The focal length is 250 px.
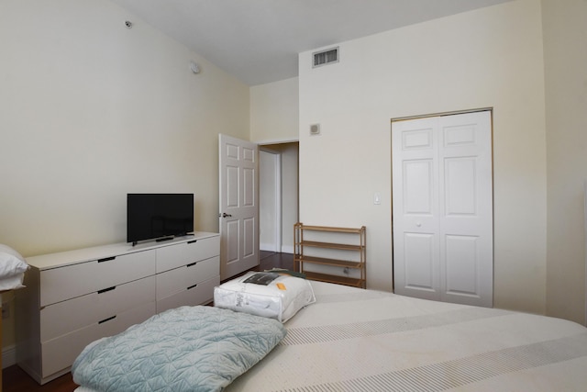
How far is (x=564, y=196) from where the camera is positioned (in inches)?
78.6

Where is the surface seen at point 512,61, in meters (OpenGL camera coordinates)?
(2.05, 1.25, -2.35)

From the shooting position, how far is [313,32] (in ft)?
9.27

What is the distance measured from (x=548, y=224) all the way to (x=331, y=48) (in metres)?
2.84

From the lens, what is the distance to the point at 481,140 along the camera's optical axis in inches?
96.4

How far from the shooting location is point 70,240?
2.08m

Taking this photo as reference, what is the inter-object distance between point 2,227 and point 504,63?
432cm

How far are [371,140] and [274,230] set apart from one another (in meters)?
2.95

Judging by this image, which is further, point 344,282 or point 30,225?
point 344,282

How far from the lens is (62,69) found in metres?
2.04

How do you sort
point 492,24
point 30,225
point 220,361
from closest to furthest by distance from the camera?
point 220,361 < point 30,225 < point 492,24

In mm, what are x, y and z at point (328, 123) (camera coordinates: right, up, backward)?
(433, 888, -3072)

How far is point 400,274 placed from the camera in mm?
2756

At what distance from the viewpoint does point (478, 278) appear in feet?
8.10

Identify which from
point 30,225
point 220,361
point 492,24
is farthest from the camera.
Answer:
point 492,24

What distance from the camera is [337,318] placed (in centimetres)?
125

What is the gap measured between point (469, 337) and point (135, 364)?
1278 mm

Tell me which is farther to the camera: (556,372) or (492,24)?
(492,24)

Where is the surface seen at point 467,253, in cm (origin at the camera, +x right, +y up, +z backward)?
(174, -58, -250)

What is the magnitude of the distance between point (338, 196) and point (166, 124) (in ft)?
7.13

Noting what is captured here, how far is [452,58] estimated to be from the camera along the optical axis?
2.54 m

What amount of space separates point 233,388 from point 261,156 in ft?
15.4
